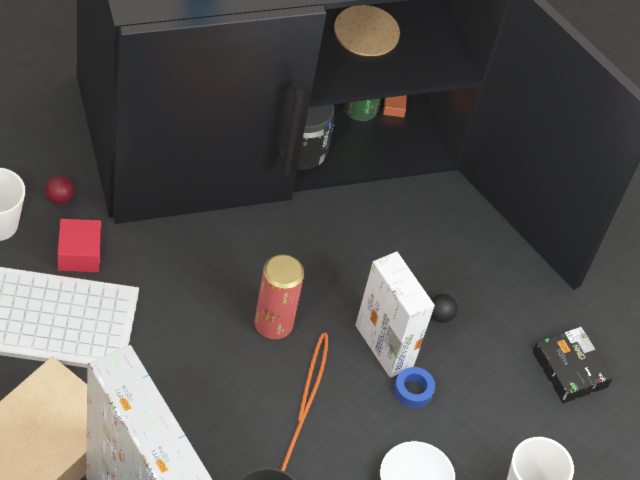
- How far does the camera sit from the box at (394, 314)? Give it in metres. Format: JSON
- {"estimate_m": 2.04}
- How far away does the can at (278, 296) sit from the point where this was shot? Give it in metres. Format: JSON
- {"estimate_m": 2.05}
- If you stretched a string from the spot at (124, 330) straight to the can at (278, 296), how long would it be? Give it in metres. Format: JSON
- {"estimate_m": 0.22}
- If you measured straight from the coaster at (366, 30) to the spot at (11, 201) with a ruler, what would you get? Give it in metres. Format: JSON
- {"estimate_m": 0.55}
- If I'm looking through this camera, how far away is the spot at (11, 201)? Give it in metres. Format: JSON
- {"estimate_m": 2.18}
